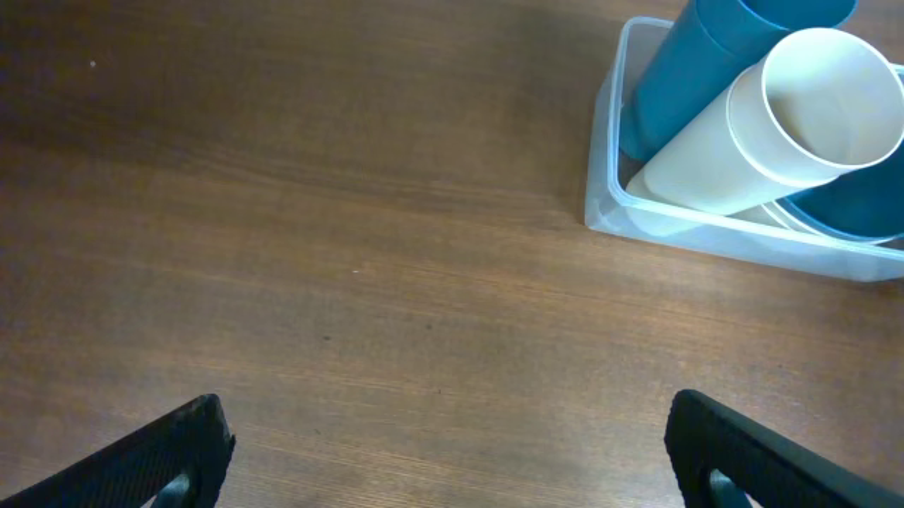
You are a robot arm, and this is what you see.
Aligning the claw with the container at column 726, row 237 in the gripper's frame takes 23.7 cm to the right and 8.8 cm down.
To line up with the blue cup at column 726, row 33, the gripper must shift right.
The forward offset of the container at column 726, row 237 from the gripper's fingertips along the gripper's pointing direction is 29.1 cm.
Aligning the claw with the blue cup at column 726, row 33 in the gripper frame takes 18.1 cm to the right and 7.2 cm up.
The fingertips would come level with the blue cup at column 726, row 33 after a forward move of 26.5 cm.
